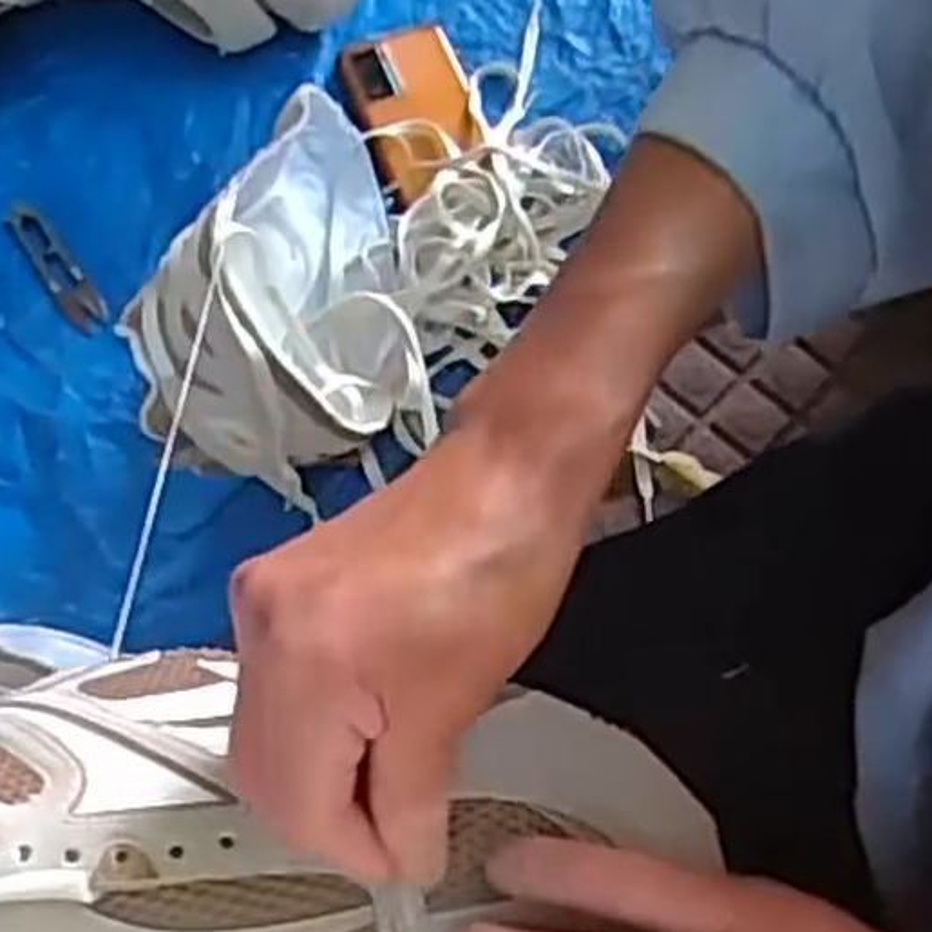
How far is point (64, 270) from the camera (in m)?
0.839
